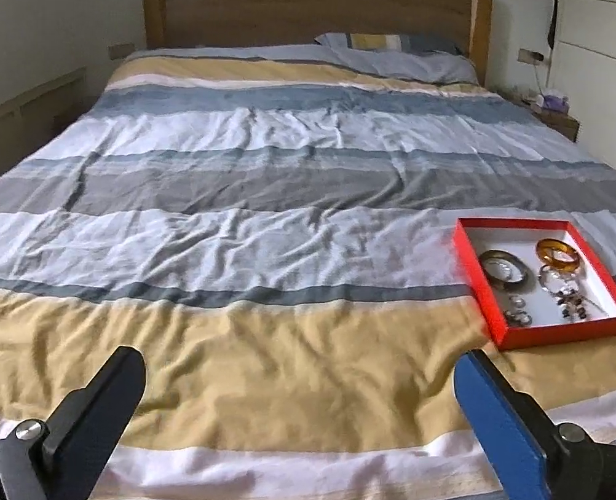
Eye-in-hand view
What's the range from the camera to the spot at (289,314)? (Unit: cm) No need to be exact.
40 centimetres
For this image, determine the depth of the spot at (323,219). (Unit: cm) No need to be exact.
56 centimetres
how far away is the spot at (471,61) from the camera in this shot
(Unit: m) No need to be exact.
1.58 metres
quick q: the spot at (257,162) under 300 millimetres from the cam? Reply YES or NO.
NO
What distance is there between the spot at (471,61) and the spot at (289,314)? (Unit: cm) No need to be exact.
176 centimetres
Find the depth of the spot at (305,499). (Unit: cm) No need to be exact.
23 centimetres
